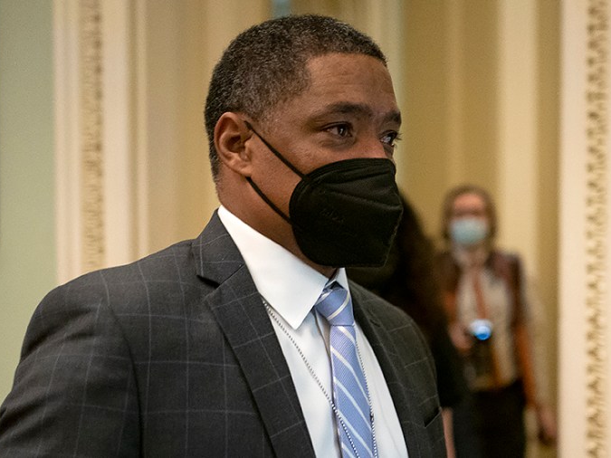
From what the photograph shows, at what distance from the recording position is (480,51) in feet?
18.8

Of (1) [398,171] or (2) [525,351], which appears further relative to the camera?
(1) [398,171]

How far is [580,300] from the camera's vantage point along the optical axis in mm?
2808

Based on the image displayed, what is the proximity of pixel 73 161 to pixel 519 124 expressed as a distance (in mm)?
3096

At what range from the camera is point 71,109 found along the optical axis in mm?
3244

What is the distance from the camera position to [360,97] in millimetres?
1508

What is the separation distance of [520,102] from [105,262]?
312 centimetres

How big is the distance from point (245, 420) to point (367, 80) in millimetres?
586

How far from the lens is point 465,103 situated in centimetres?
581

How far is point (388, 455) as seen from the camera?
4.99 feet

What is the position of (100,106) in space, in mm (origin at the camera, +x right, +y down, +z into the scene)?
(-716, -430, 3242)

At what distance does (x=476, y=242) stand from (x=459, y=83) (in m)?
1.77

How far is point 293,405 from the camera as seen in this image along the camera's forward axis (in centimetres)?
138

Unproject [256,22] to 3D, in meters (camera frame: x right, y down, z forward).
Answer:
(-0.21, -0.90, 4.03)

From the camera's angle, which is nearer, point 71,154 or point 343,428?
point 343,428

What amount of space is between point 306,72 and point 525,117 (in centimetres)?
417

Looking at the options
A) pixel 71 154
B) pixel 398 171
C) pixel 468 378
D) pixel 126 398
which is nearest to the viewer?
pixel 126 398

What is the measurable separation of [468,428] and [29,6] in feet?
7.33

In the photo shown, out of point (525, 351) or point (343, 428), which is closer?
point (343, 428)

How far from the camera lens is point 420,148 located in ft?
19.8

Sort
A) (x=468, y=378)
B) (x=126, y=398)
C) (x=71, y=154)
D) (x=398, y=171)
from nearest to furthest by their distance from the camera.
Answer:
(x=126, y=398) < (x=71, y=154) < (x=468, y=378) < (x=398, y=171)

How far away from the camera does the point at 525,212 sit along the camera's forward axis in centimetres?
544

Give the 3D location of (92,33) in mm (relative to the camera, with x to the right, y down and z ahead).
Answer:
(-748, -690, 3258)
